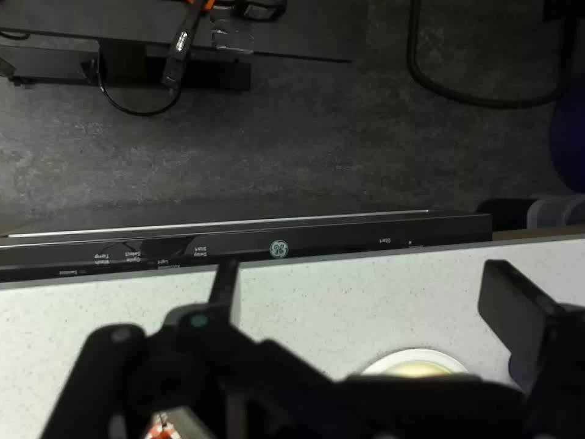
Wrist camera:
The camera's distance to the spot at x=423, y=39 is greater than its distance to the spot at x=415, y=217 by 86.1 centimetres.
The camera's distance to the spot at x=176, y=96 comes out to 116.2 centimetres.
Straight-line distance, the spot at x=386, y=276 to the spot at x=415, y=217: 12.4 centimetres.
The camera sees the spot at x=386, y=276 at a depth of 46.9 centimetres.
